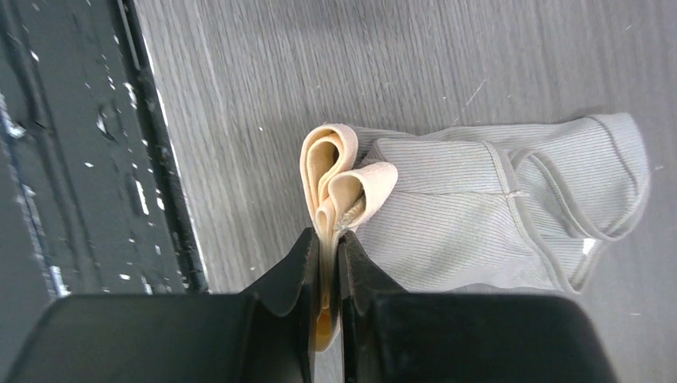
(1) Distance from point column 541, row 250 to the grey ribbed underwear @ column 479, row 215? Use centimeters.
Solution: 5 centimeters
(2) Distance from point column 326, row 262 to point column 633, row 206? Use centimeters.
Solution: 22 centimeters
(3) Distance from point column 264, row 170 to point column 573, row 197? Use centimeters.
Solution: 18 centimeters
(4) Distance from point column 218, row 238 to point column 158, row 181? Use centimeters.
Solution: 4 centimeters
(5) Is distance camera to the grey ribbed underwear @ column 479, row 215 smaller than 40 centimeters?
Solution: Yes
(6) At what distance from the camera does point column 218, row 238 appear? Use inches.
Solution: 7 inches
